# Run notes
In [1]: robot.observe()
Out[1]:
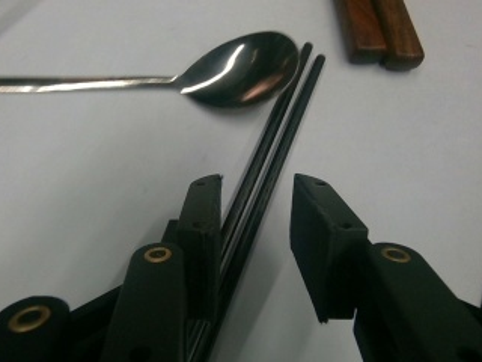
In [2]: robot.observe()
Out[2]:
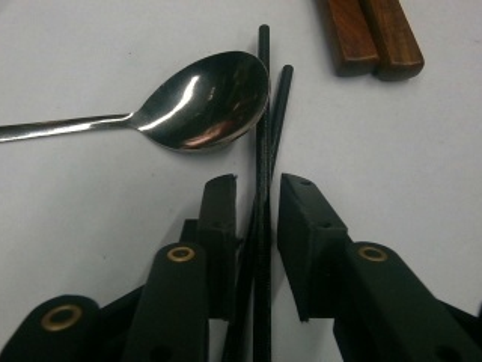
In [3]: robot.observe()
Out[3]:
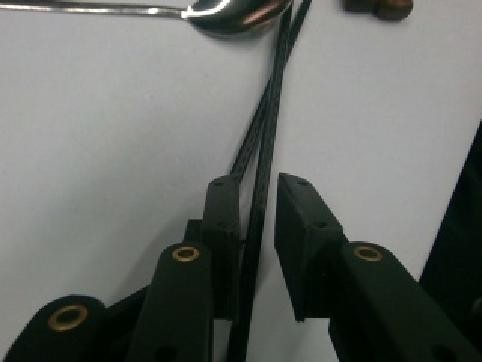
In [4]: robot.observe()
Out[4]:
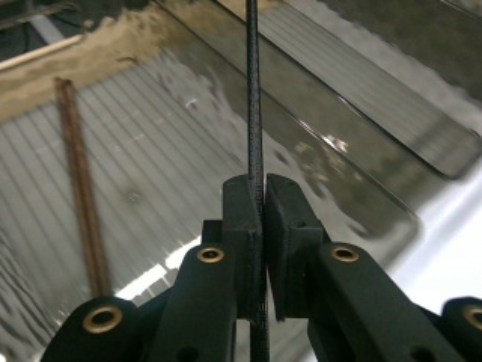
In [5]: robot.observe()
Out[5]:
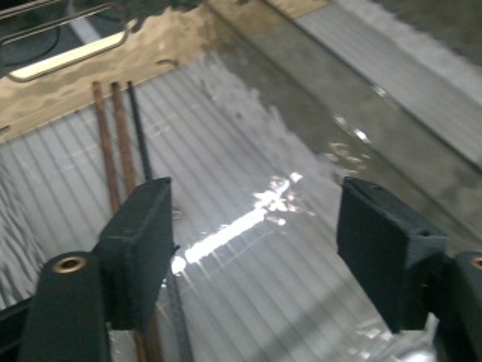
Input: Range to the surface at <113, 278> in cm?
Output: 6.8
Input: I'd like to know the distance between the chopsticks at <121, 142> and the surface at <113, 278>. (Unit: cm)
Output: 17.6
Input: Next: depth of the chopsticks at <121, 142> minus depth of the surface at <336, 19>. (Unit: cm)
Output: -9.6
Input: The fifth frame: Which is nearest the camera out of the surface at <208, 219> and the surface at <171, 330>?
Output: surface at <171, 330>
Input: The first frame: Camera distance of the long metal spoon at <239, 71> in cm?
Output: 13.6
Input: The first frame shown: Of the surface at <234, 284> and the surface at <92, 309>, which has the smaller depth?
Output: surface at <92, 309>
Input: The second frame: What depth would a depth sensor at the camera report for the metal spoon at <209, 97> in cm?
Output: 10.3
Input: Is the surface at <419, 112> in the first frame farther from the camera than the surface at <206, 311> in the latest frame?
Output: nope
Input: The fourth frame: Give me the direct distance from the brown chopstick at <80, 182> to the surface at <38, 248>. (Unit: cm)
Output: 4.9
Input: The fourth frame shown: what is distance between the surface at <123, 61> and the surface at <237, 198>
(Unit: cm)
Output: 24.0
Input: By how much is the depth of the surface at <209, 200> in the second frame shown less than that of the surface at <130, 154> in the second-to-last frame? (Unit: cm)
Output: 14.9
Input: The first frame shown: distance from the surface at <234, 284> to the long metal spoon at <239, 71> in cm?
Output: 8.4
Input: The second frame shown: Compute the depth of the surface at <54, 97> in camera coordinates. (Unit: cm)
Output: 12.8
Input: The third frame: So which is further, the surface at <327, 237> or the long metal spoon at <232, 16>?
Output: long metal spoon at <232, 16>
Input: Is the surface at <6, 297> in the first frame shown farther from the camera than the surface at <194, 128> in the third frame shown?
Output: nope
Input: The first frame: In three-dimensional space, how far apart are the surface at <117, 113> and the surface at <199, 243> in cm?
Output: 8.9
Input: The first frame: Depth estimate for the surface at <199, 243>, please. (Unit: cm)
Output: 7.2
